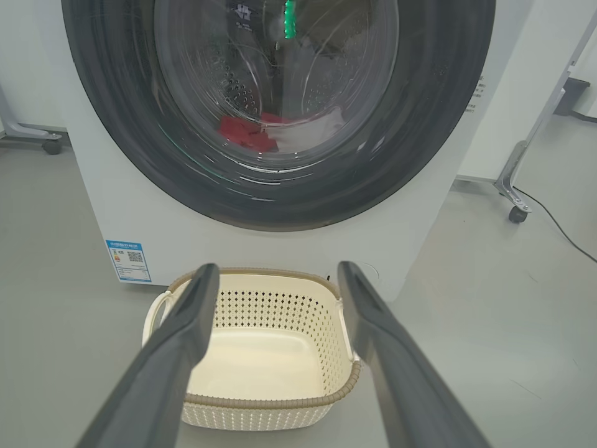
**Question:** Out of point (425,297) and point (168,268), which one is the farther away?
**Answer:** point (425,297)

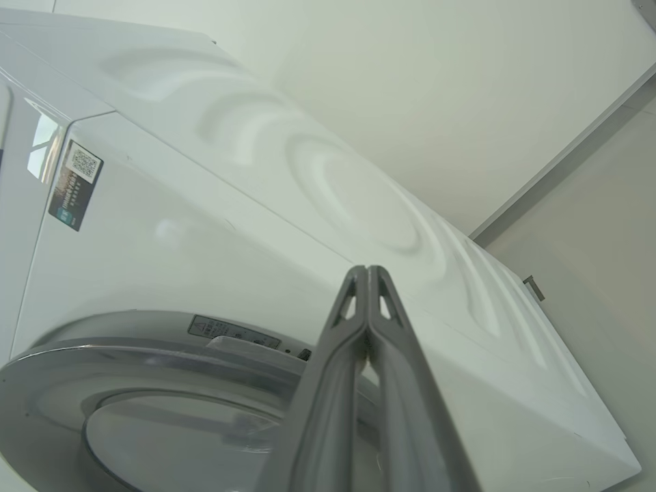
**Question:** Out of point (134,185) and point (46,403), which one is the farther away?
**Answer:** point (46,403)

